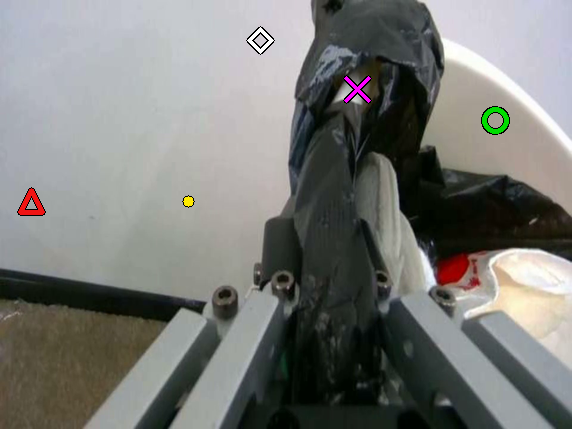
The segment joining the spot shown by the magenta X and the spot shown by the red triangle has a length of 363 mm.
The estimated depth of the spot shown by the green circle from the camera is 180 mm.
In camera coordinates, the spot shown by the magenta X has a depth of 132 mm.
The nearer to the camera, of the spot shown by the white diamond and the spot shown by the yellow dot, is the spot shown by the white diamond.
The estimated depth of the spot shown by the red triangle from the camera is 316 mm.
